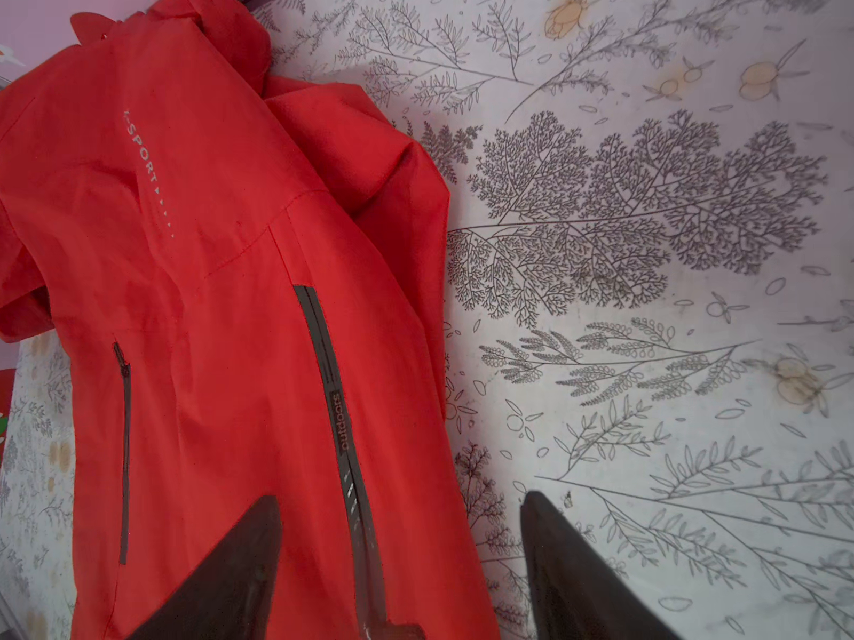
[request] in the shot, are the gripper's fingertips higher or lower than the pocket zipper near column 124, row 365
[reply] lower
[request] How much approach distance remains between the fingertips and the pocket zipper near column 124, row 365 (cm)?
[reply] 22.4 cm
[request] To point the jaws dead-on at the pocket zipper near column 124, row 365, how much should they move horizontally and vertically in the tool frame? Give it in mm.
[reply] left: 266 mm / down: 107 mm
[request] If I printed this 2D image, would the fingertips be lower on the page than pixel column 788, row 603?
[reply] no
